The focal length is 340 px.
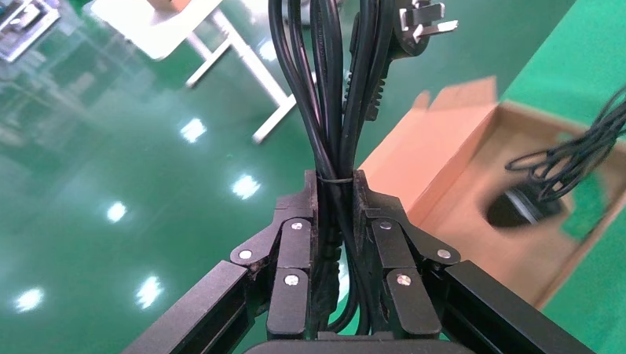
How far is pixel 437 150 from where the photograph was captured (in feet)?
1.504

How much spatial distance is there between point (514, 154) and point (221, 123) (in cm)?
128.6

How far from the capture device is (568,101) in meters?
0.459

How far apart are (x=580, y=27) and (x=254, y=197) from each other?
104.6cm

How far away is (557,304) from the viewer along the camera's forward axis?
1.181 ft

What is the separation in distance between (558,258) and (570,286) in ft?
0.110

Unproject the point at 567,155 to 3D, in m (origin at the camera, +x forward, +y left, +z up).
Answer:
(0.340, -0.256, 0.022)

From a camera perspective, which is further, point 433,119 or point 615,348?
point 433,119

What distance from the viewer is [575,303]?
0.354m

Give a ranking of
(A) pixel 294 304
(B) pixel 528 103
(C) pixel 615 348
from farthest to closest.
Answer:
(B) pixel 528 103 > (C) pixel 615 348 > (A) pixel 294 304

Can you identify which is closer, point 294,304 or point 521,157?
point 294,304

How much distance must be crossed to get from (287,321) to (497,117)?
458 mm

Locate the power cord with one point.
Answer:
[332, 82]

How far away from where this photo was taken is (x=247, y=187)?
1.317 metres

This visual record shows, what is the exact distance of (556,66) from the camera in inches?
19.15

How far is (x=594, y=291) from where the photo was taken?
1.154 feet

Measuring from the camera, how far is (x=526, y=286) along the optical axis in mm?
362

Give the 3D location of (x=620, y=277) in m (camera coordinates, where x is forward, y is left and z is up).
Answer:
(0.348, -0.318, -0.104)
